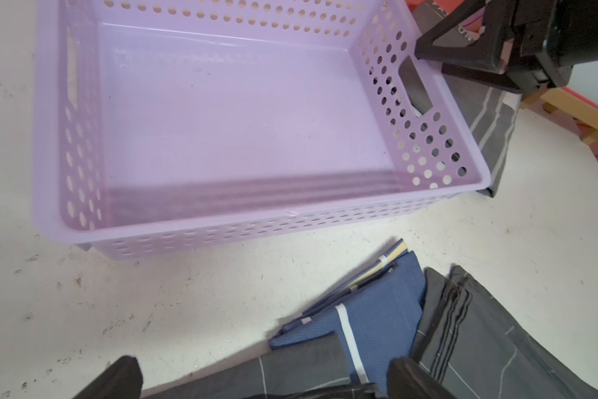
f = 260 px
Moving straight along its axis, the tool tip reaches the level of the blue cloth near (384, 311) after 0.121 m.
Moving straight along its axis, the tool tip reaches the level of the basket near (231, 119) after 0.229 m.
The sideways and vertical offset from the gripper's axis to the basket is 0.032 m to the left and 0.056 m up.
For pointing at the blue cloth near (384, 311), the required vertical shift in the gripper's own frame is down.
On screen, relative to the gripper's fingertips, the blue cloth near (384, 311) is higher.
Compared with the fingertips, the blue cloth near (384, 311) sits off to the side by 0.114 m to the right.
